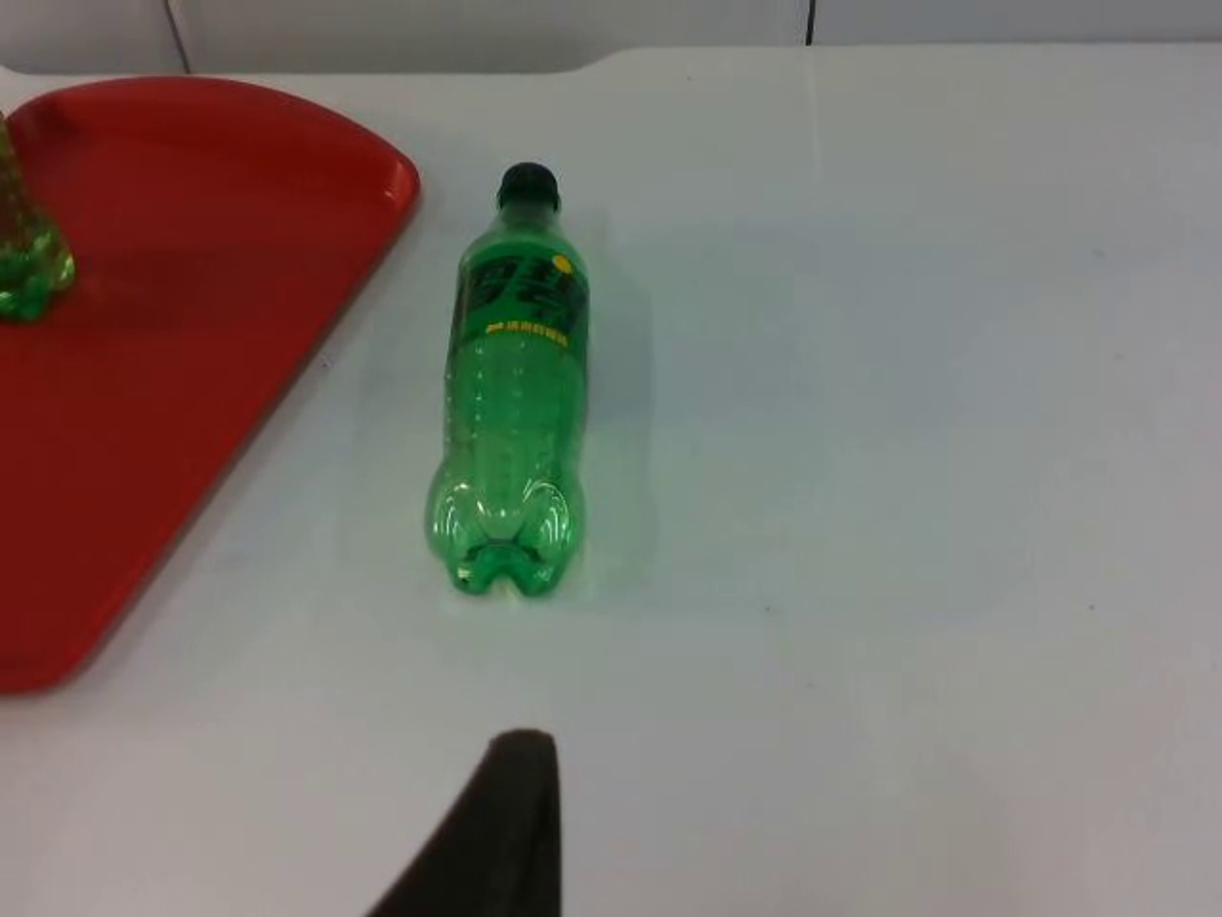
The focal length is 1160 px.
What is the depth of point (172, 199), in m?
0.64
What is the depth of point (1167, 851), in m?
0.40
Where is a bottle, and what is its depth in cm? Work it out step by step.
Pixel: (506, 507)
Edge pixels: (446, 377), (585, 380)
Size in pixels = sqrt((585 - 446)**2 + (380 - 377)**2) = 139 px
Physical size ~ 5.8 cm
Depth = focal length * physical size / size in pixels = 1160 * 5.8 / 139 = 48.4 cm
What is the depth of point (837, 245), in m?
0.60
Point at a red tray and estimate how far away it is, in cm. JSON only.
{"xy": [226, 211], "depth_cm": 63.2}
